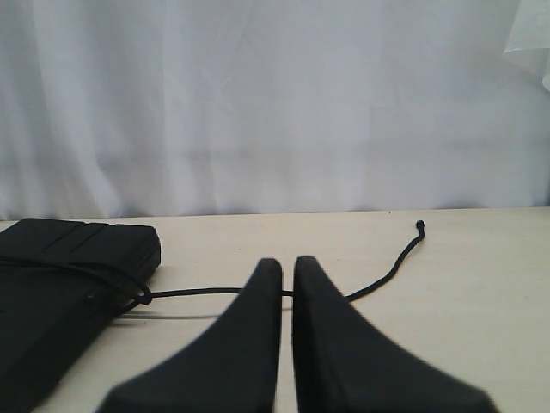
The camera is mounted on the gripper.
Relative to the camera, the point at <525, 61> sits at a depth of 636 mm.
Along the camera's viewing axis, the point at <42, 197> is 762 mm out.
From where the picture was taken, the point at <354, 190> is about 732 mm away.
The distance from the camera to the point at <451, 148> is 695 mm.
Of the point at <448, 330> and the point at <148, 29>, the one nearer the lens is the point at <448, 330>.
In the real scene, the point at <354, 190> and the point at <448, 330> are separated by 324 mm, point to point.
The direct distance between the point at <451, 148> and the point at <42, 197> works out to 710 mm.
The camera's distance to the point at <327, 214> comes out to 735 mm.
